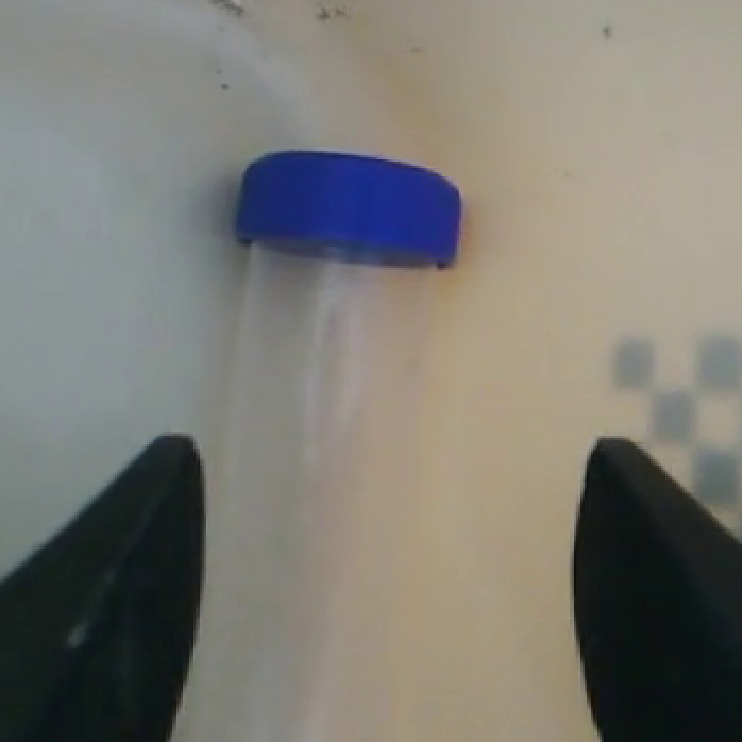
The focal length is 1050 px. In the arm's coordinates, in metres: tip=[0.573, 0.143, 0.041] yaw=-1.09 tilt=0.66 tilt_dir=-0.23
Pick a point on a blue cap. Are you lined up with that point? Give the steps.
Blue cap: pixel (307, 213)
Where the gripper would land if it went straight down: (274, 475)
Offset right in the picture ≈ -0.001 m
Offset up in the picture ≈ 0.038 m
Picture right, in the arm's axes = (cos(yaw), sin(yaw)) = (cos(-1.09), sin(-1.09)) = (0.462, -0.887)
Picture up, in the arm's axes = (-sin(yaw), cos(yaw)) = (0.887, 0.462)
Move = offset right × picture right + offset up × picture up = -0.001 × (0.462, -0.887) + 0.038 × (0.887, 0.462) = (0.033, 0.018) m
Target = tip + move = (0.573, 0.143) + (0.033, 0.018) = (0.606, 0.161) m
Length of the move = √(0.033² + 0.018²) = 0.038 m
Lined up (within 0.02 m)? 0.038 ≥ 0.02, so no
